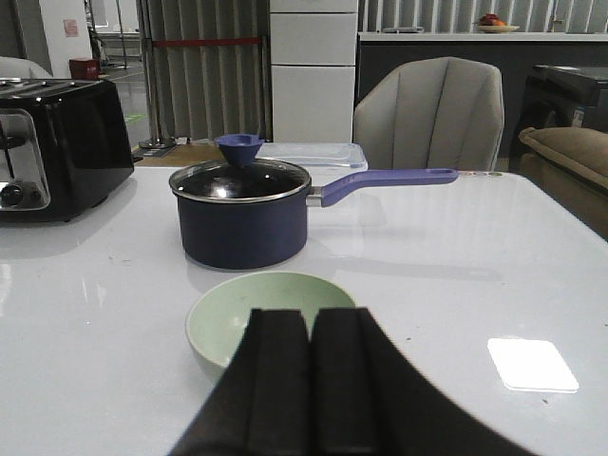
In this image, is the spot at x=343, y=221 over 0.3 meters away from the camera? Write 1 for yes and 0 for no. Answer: 1
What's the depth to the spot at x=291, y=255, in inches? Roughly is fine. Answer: about 23 inches
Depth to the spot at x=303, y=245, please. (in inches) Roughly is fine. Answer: about 24 inches
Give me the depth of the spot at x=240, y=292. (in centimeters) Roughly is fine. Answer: about 43 centimeters
